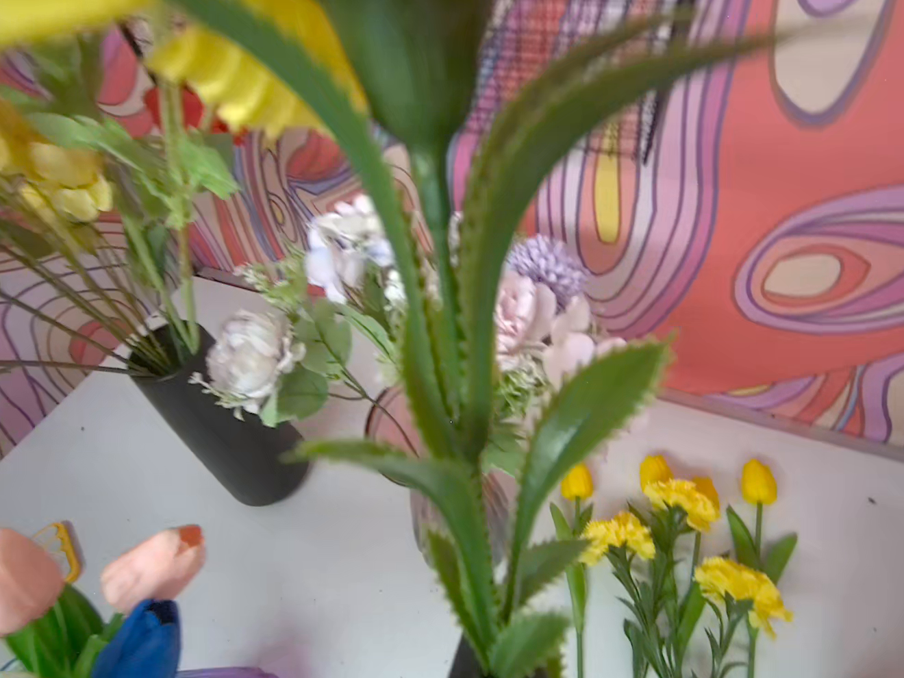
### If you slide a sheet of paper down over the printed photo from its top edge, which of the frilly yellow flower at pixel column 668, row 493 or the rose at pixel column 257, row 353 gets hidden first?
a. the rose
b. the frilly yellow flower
a

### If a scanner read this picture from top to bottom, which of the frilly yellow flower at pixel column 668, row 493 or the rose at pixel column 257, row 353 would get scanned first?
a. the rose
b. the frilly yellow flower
a

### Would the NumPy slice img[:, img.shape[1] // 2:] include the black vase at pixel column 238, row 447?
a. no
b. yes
a

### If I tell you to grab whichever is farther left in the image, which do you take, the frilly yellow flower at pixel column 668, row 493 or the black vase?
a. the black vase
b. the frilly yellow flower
a

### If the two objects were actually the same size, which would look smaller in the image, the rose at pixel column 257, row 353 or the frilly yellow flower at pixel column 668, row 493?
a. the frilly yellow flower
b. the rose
a

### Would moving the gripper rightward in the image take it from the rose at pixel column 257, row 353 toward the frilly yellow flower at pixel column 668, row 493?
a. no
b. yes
b

